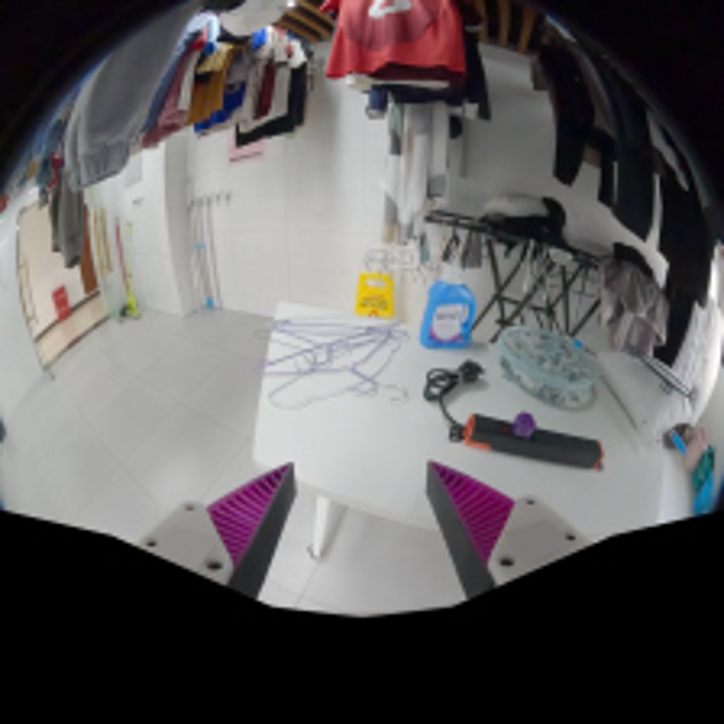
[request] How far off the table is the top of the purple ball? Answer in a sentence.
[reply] Its top is 7.8 cm up.
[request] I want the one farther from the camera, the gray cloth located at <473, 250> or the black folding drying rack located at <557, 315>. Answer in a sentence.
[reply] The black folding drying rack is further away.
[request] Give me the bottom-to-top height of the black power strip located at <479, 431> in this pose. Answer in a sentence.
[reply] It's 4.4 cm tall.
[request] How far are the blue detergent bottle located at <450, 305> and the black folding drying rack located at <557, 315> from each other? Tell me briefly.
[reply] About 139.3 cm apart.
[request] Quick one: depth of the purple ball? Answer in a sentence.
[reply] The camera is 43.2 cm from the purple ball.
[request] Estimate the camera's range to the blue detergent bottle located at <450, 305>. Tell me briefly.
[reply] 70.4 cm from the camera.
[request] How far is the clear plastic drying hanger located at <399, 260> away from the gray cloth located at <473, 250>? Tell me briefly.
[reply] Close to 40.2 cm.
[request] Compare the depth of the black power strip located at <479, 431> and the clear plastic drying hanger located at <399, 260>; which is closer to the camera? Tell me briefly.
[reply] the black power strip
